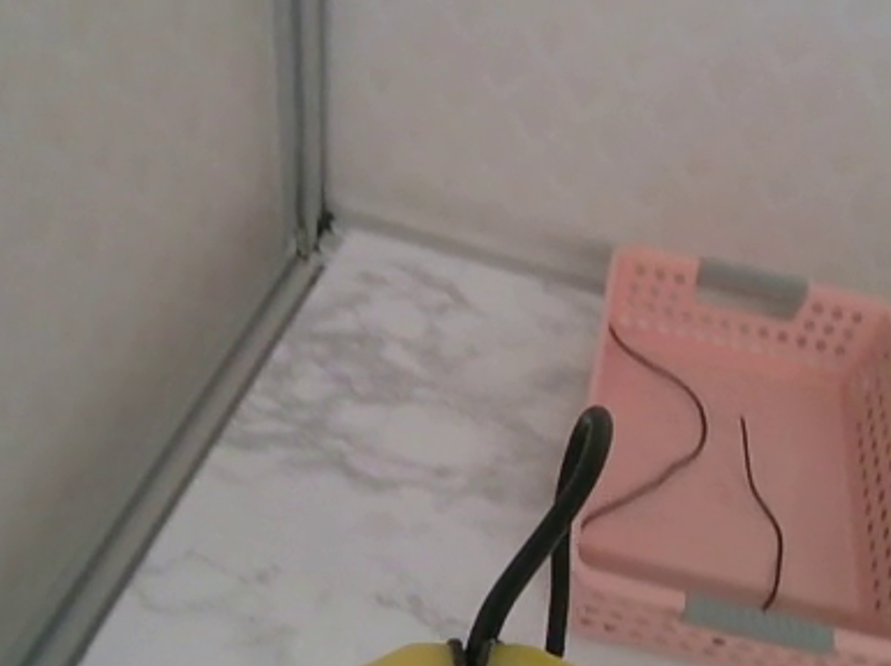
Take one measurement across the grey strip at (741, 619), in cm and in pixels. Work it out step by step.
True span ≈ 7.9 cm
Edges: (686, 607), (835, 640)
Apparent span = √((835 - 686)² + (640 - 607)²) = 153 px
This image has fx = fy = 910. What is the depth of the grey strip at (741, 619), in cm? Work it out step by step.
Distance from the camera = focal length × true span / apparent span = 910 × 7.9 / 153 = 47.0 cm
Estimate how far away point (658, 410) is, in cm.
66.8
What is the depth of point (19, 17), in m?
0.40
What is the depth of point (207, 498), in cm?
58.3
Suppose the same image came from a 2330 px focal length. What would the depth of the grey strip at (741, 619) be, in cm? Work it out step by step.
Distance from the camera = focal length × true span / apparent span = 2330 × 7.9 / 153 = 120.3 cm
